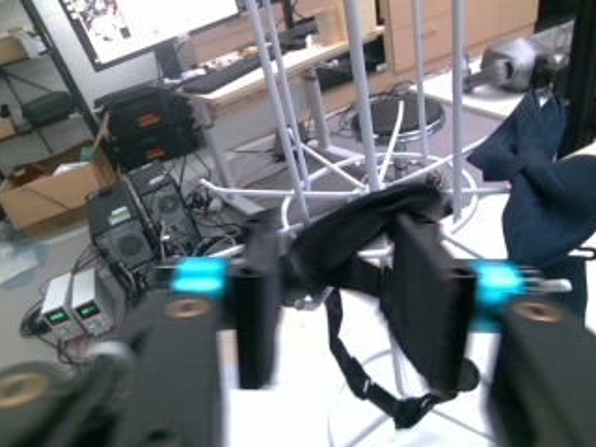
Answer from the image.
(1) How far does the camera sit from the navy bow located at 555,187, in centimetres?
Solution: 14.1 cm
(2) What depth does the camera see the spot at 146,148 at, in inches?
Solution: 101.1 in
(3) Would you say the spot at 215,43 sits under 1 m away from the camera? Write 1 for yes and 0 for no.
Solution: 0
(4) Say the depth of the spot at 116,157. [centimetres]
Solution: 251.6 cm
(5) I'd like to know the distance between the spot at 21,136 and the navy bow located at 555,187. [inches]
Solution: 117.2 in
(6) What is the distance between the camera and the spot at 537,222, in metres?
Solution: 0.142 m
